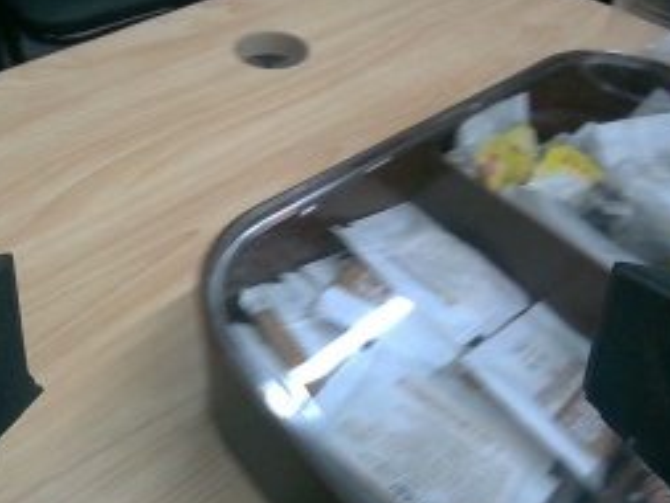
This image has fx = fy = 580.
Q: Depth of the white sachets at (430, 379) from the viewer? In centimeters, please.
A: around 18.9cm
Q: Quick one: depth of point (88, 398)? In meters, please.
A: around 0.204m
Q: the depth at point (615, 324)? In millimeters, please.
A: around 90mm
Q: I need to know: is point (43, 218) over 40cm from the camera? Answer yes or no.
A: no
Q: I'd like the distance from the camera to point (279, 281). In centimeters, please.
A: around 21.9cm
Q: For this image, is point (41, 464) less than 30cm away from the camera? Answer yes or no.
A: yes
